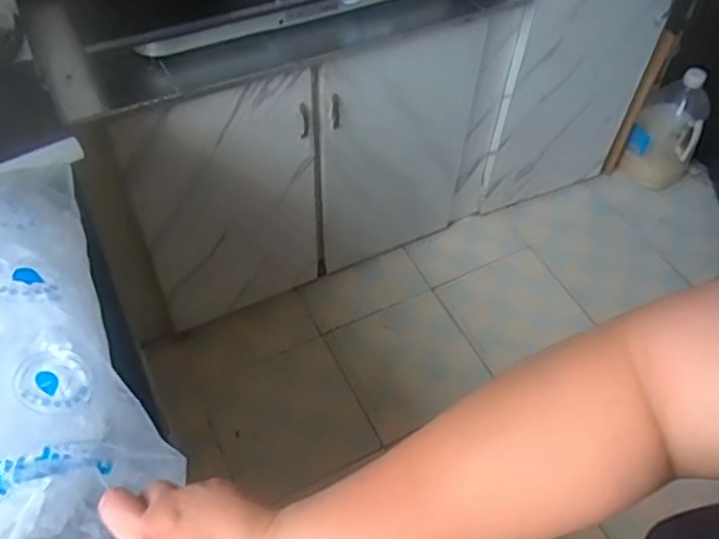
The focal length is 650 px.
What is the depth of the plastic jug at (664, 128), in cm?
173.0
